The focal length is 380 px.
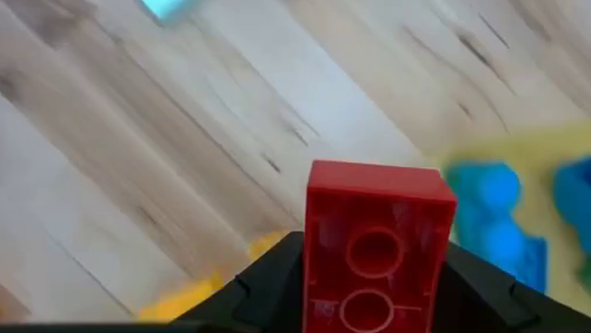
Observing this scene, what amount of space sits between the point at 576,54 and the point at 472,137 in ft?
0.334

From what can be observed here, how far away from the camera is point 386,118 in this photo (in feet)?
0.879

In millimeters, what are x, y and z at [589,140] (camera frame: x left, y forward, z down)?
(-220, 267, -20)

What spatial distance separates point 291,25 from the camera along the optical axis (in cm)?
27.0

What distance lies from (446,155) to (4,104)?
30.2 centimetres

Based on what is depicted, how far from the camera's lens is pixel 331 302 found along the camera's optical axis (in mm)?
87

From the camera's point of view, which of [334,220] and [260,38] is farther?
[260,38]

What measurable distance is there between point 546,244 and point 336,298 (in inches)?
9.16

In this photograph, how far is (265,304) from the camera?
0.214ft

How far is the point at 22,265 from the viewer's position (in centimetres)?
26.5

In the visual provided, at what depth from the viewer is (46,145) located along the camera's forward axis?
0.877 ft

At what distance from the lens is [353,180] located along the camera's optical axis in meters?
0.083

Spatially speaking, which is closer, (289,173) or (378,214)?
(378,214)

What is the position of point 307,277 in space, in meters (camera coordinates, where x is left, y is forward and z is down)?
(-0.003, 0.086, 0.025)

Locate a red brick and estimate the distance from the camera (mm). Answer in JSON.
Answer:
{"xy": [369, 273], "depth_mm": 83}

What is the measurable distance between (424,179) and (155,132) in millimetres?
221

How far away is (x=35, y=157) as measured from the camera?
0.267 m
